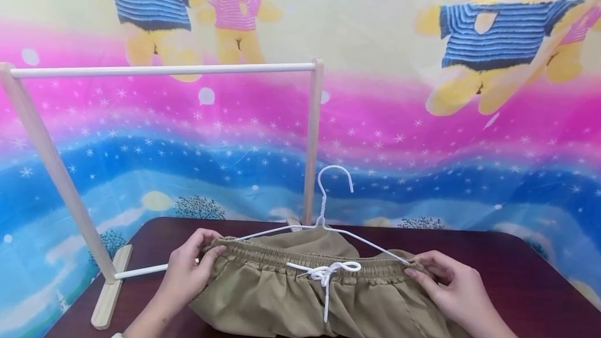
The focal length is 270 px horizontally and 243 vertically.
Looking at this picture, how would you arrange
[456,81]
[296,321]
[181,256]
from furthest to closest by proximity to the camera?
[456,81], [296,321], [181,256]

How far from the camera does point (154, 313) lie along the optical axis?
32.5 cm

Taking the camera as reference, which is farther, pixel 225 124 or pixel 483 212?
pixel 483 212

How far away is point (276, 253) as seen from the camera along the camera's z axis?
41.9cm

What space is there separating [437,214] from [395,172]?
23.9 cm

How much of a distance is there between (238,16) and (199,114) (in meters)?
0.215

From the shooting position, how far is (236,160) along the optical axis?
0.640 m

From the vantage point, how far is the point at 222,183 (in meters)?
0.659

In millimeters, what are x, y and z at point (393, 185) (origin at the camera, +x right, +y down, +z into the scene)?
(212, 43, 639)

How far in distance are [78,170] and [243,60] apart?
404 millimetres

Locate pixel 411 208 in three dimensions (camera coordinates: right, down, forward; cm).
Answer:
(29.2, 11.7, 73.0)

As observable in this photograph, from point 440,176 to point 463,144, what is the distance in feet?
0.377

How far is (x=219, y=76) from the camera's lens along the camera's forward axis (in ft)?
1.870

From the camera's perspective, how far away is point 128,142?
61.2cm

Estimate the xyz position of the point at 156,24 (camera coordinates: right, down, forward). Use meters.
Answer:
(-0.253, -0.281, 0.471)

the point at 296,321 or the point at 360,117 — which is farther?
the point at 360,117

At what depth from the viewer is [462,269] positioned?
38.2 centimetres

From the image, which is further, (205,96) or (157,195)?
(157,195)

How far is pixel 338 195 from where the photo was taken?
0.664 m

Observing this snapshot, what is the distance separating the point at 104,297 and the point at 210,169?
0.349 m

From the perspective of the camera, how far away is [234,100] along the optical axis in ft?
1.965

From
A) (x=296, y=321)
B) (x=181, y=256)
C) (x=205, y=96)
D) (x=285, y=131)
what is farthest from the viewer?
(x=285, y=131)

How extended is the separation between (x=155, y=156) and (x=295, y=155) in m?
0.343
